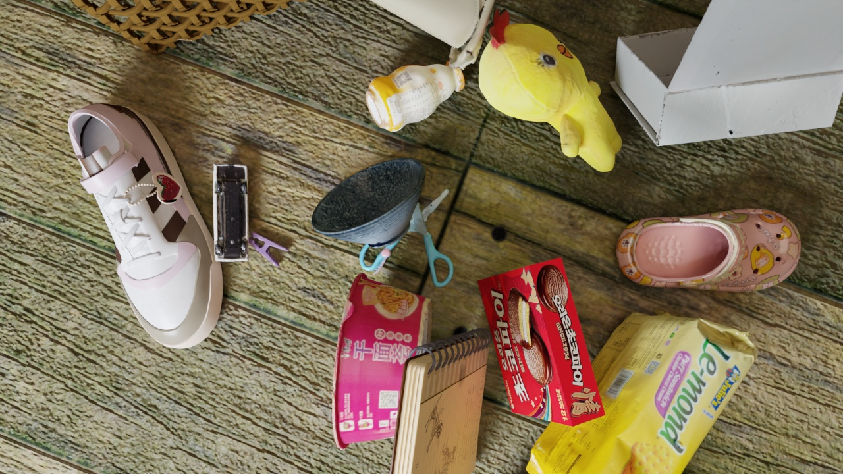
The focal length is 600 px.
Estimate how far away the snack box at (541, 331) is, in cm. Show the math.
Edges: (528, 265), (571, 426)
Physical span parallel to the image plane ≈ 17.3 cm
Span in pixels = sqrt((571 - 528)^2 + (426 - 265)^2) = 167 px
Depth = focal length * physical span / span in pixels = 600 * 17.3 / 167 = 62.2 cm
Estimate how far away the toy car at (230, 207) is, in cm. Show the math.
Edges: (230, 164), (230, 261)
Physical span parallel to the image plane ≈ 11.3 cm
Span in pixels = 261 - 164 = 97 px
Depth = focal length * physical span / span in pixels = 600 * 11.3 / 97 = 69.9 cm
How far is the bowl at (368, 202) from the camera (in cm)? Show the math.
Edges: (318, 203), (418, 202)
Physical span parallel to the image plane ≈ 11.0 cm
Span in pixels = sqrt((418 - 318)^2 + (203 - 202)^2) = 100 px
Depth = focal length * physical span / span in pixels = 600 * 11.0 / 100 = 66.0 cm
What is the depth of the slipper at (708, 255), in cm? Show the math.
Edges: (616, 250), (800, 250)
Physical span parallel to the image plane ≈ 20.0 cm
Span in pixels = 800 - 616 = 184 px
Depth = focal length * physical span / span in pixels = 600 * 20.0 / 184 = 65.2 cm
